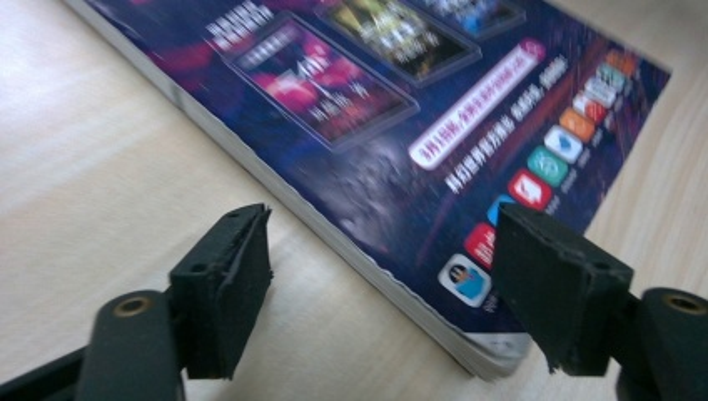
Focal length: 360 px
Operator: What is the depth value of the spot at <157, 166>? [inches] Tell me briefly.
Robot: Approximately 4.8 in.
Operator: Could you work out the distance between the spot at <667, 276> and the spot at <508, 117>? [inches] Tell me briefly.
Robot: About 3.2 in apart.
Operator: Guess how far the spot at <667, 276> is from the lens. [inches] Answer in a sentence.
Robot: The spot at <667, 276> sits about 5.2 in away.
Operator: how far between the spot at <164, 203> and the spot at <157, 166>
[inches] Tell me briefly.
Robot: Roughly 0.6 in in a straight line.
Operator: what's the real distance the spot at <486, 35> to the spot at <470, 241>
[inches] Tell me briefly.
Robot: Estimated: 4.3 in.
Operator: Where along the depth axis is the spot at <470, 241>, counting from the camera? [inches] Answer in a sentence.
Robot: The camera is 4.5 in from the spot at <470, 241>.
